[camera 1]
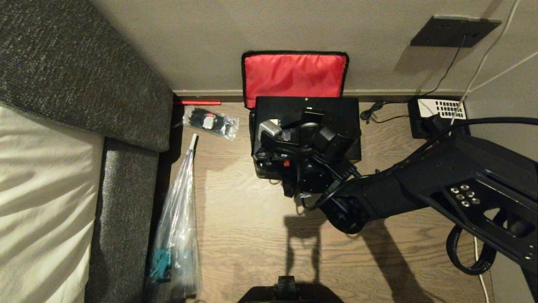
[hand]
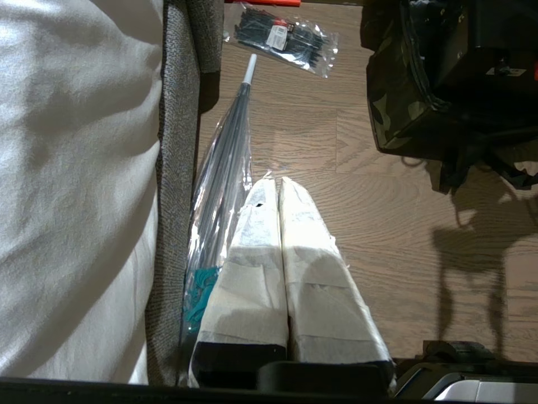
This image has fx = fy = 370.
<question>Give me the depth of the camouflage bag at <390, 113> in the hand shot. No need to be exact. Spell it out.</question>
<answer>six hundred seventy-two millimetres</answer>
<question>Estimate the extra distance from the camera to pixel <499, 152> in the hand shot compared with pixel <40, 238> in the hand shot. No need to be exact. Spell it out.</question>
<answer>five hundred sixty-two millimetres</answer>
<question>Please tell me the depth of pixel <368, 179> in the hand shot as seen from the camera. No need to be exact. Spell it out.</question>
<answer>seven hundred fourteen millimetres</answer>
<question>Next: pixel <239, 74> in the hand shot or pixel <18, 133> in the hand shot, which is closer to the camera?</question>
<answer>pixel <18, 133> in the hand shot</answer>
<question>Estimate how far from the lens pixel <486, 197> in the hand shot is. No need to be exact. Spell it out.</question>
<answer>seven hundred twenty-five millimetres</answer>
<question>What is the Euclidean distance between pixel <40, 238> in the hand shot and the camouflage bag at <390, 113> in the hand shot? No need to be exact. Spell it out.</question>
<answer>six hundred thirty millimetres</answer>
